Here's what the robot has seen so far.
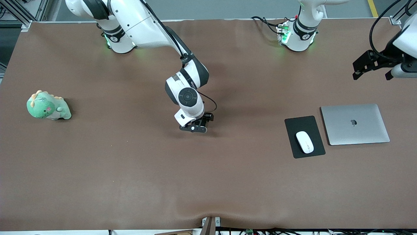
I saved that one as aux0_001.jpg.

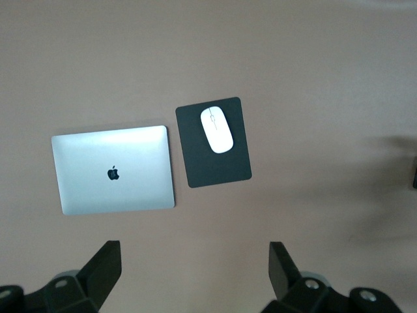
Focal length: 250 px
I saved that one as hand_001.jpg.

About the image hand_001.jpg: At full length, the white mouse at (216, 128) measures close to 11.4 cm.
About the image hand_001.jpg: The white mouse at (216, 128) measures 5.8 cm across.
